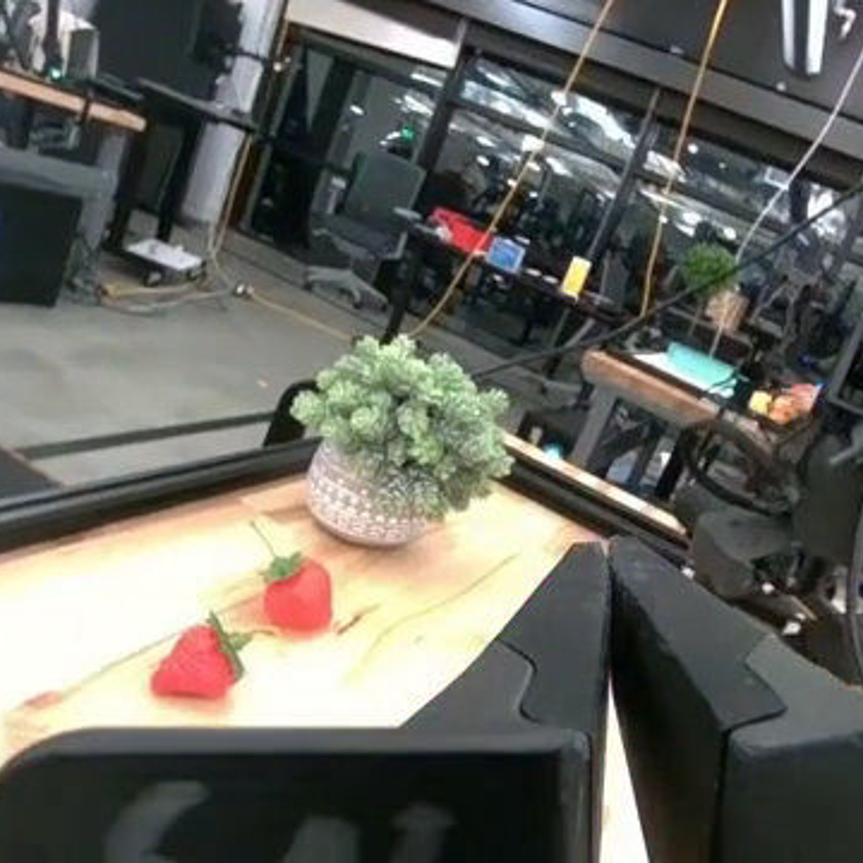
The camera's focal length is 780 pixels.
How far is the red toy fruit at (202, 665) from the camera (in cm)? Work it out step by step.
Actual span ≈ 3.1 cm
Edge pixels: (176, 644), (231, 687)
Span in the image = √((231 - 176)² + (687 - 644)²) = 70 px
Distance = focal length · actual span / span in the image = 780 · 3.1 / 70 = 34.5 cm
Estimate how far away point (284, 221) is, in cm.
490.2
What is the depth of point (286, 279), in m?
4.873
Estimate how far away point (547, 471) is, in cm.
84.5
